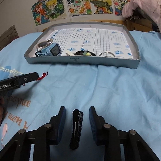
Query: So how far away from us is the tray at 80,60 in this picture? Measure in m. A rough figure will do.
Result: 0.22 metres
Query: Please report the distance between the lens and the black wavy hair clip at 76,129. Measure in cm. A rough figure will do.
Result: 11 centimetres
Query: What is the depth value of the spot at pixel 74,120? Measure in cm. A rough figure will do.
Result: 11 centimetres
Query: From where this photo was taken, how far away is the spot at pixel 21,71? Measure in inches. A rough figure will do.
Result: 10 inches
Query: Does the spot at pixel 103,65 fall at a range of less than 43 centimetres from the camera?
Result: yes
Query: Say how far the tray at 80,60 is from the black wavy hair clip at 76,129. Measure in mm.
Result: 161 millimetres
